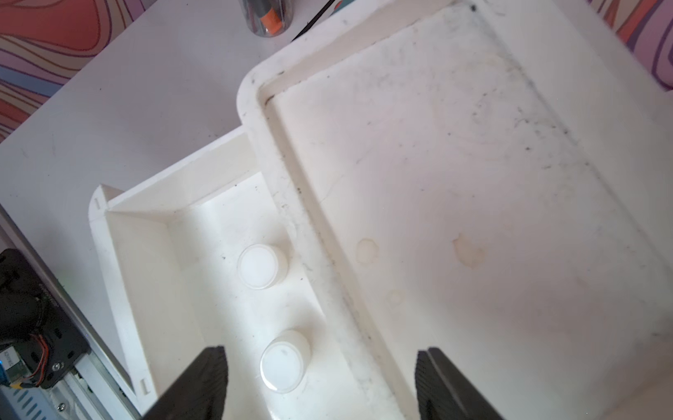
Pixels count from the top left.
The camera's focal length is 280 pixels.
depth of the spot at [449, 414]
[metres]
0.07
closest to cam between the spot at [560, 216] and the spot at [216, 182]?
spot at [560, 216]
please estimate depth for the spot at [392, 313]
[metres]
0.16
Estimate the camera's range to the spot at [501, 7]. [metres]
0.19
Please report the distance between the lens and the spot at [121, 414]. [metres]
0.37
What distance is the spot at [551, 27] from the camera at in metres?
0.17
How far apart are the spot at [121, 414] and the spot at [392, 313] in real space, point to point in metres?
0.43
